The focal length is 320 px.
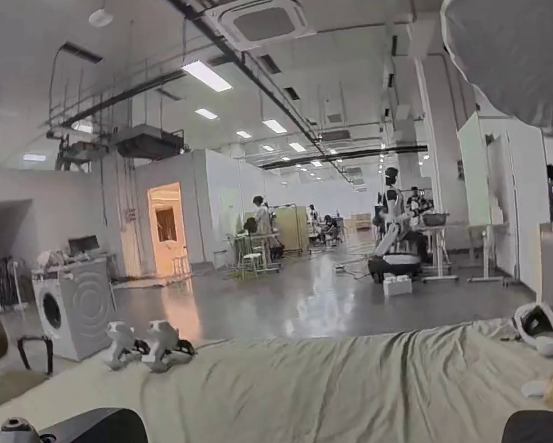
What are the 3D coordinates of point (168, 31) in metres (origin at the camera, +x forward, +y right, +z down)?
(5.656, -2.275, -3.861)

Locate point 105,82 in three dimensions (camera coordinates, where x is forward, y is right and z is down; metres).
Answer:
(6.839, -4.252, -3.481)

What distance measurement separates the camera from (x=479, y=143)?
11.744 ft

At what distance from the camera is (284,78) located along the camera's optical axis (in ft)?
26.642

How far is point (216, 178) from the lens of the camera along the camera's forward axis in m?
7.745

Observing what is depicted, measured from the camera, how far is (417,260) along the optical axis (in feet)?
12.828

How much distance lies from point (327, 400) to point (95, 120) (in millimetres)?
8314

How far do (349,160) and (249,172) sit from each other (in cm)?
250.9

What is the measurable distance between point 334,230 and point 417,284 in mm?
3538

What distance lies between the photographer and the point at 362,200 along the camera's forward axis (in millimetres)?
7247

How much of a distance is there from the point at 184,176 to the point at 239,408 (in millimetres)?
7519

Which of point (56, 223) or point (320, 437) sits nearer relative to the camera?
point (320, 437)

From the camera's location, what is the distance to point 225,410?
0.757m

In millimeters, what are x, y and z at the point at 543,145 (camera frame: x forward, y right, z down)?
(2018, 2187, -736)

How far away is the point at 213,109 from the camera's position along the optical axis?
320.53 inches

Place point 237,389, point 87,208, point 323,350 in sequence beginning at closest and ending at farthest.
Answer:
1. point 237,389
2. point 323,350
3. point 87,208

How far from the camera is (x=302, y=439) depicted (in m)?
0.591

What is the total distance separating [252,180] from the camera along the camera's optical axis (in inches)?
317.97

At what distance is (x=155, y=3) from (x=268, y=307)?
557.7 cm

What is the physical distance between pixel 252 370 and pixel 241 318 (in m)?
2.605

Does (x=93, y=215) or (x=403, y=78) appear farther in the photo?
(x=93, y=215)

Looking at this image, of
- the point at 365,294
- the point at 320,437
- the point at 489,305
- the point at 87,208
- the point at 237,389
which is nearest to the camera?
the point at 320,437

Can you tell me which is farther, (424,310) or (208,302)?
(208,302)
